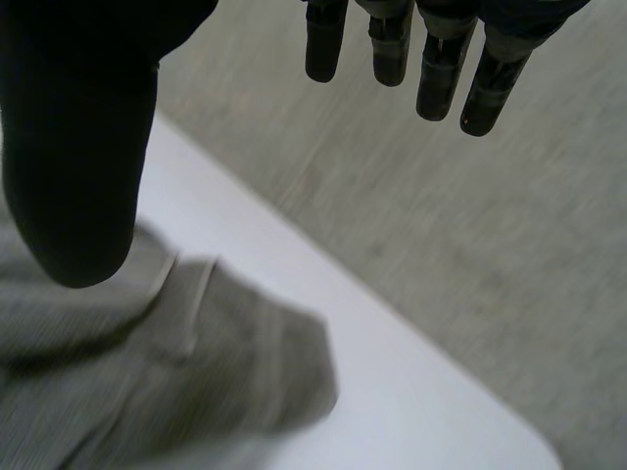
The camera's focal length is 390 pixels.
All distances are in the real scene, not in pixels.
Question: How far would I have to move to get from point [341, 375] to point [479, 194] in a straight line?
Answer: 0.369 metres

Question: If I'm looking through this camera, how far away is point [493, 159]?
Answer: 0.617 metres

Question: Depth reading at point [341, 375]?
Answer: 0.502 metres

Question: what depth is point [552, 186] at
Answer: 0.592 metres

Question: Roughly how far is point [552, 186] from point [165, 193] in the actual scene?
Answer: 0.611 metres

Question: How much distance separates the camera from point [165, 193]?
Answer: 0.627 metres

